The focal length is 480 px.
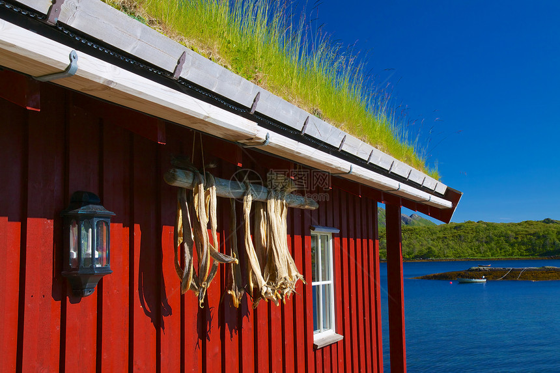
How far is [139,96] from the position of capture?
1.83 meters

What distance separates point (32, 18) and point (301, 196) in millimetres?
2579

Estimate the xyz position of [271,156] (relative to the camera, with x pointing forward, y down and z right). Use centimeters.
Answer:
(335, -21, -6)

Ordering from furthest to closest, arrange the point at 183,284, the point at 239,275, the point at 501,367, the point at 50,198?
1. the point at 501,367
2. the point at 239,275
3. the point at 183,284
4. the point at 50,198

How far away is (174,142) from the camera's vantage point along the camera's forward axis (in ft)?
9.07

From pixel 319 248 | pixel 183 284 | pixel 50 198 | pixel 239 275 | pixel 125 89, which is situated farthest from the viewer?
pixel 319 248

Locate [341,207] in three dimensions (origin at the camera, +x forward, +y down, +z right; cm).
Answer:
(485, 22, 63)

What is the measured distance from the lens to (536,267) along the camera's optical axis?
6153 centimetres

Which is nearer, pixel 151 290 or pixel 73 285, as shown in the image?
pixel 73 285

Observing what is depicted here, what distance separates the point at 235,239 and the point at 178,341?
0.74m

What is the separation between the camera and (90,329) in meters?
2.21

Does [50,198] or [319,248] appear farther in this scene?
[319,248]

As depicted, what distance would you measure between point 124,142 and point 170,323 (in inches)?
40.5

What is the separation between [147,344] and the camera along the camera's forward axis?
2.49 m

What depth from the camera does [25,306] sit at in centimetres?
197

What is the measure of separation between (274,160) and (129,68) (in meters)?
1.69

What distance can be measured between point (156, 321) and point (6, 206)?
1.00m

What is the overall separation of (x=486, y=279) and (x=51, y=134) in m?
59.2

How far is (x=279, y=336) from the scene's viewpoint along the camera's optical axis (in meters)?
3.66

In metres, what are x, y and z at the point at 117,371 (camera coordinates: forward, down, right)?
(2.33, 0.91, -0.80)

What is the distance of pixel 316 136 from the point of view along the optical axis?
3.01m

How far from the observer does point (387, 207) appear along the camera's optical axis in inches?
226

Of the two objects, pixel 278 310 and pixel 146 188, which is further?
pixel 278 310
